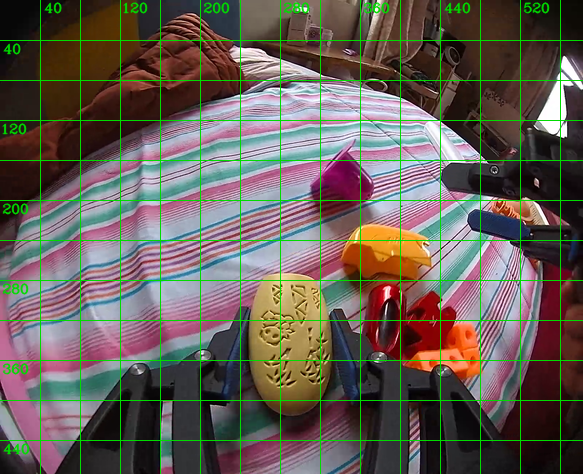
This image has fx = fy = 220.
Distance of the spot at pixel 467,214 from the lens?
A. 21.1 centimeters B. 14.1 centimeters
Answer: A
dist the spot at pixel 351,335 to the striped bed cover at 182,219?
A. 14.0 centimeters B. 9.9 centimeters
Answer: A
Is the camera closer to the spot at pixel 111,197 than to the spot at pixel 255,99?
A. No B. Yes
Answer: B
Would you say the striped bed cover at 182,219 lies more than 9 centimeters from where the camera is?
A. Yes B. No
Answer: A
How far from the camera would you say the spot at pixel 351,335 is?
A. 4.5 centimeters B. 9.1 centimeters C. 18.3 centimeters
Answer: B
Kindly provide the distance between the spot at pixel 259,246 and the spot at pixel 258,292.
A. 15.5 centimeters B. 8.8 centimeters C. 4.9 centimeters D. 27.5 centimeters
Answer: C
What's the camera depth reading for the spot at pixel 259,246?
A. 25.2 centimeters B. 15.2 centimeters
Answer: B
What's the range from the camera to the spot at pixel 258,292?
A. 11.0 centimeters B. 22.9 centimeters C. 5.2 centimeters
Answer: A
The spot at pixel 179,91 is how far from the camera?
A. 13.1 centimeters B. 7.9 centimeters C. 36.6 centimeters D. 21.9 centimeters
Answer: D
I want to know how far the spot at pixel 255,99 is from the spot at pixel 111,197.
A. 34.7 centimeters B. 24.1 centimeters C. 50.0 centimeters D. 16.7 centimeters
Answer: B
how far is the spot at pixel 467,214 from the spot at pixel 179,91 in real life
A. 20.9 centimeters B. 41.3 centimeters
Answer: B
